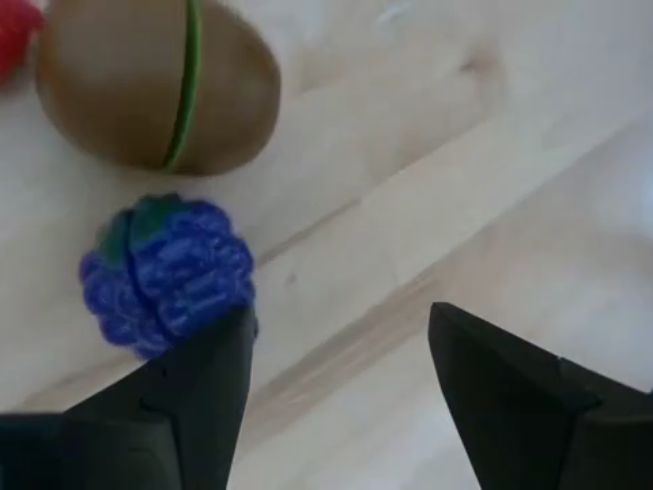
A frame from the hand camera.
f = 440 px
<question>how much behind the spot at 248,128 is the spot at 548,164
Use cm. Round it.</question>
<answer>About 11 cm</answer>
